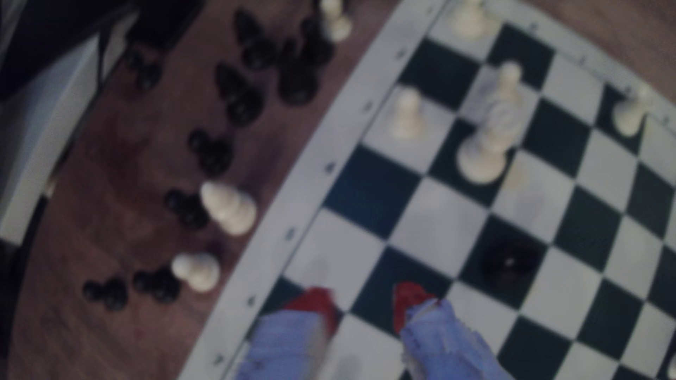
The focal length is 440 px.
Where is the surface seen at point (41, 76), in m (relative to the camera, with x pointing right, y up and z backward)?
(-0.276, 0.108, -0.263)

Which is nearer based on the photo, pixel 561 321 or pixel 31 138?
pixel 561 321

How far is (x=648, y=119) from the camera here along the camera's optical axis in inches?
8.41

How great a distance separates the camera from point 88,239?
220mm

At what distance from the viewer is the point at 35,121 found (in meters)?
0.251

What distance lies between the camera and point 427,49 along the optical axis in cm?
23.2

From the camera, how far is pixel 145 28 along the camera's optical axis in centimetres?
23.4

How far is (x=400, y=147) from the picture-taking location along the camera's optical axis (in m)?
0.219

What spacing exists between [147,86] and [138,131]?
3.0 centimetres

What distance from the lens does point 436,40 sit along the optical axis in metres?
0.233

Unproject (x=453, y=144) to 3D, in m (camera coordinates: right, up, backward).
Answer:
(0.050, 0.028, -0.218)

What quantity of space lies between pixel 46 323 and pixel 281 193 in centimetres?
19.5

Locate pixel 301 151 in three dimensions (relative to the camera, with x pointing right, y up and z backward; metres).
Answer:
(-0.028, 0.024, -0.223)

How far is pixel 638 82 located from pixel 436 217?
0.175 metres

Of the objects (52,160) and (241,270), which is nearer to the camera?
(241,270)

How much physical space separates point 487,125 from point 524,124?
6.6 centimetres

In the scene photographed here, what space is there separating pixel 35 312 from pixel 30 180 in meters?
0.112

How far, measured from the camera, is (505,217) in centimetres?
20.7

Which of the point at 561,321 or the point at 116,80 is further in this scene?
the point at 116,80

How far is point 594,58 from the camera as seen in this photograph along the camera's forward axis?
22.5cm

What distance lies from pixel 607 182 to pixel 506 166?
0.065 meters
